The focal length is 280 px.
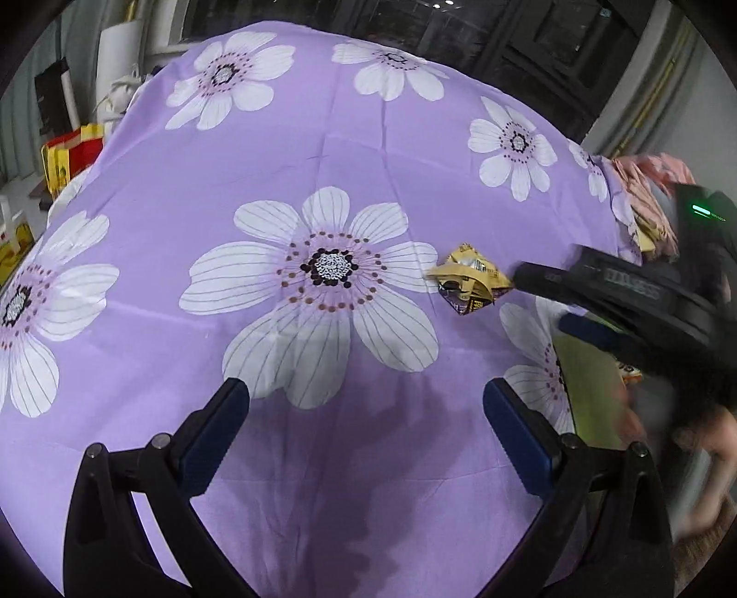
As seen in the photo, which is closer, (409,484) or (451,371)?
(409,484)

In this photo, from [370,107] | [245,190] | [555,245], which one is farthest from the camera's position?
[555,245]

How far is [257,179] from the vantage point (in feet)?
0.975

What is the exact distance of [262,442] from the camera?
147 mm

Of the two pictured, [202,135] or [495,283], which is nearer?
[495,283]

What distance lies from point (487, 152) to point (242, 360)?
1.769ft

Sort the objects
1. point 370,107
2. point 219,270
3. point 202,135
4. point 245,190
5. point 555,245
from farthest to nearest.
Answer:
1. point 555,245
2. point 370,107
3. point 202,135
4. point 245,190
5. point 219,270

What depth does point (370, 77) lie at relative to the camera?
381 millimetres

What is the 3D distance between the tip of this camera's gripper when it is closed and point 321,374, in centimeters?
6.9

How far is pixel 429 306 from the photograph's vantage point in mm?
263

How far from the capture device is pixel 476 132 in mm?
446

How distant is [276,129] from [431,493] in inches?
19.34

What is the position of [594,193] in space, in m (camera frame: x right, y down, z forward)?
(0.563, -0.271, 0.502)

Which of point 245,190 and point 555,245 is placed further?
point 555,245

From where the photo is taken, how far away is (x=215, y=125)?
343 mm

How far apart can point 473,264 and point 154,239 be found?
299mm

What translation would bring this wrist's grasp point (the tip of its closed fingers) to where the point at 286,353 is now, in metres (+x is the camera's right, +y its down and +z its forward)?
(-0.058, 0.002, 0.059)

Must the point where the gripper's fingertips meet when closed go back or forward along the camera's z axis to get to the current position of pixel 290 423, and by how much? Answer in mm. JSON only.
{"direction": "forward", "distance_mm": 30}

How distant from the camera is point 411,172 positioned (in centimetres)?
41.5

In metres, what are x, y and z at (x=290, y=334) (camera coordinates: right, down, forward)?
(-0.058, 0.024, 0.199)

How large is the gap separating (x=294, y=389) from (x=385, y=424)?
0.215 ft

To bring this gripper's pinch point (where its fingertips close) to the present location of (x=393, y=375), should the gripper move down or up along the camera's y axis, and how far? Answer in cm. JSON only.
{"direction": "down", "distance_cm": 2.1}

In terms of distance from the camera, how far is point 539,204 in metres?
0.501

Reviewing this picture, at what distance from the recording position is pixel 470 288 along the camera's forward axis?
25.0 cm

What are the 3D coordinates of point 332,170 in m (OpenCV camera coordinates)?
(-0.050, -0.178, 0.354)

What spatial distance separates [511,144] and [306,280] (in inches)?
20.22

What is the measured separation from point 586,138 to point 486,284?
4.912 ft
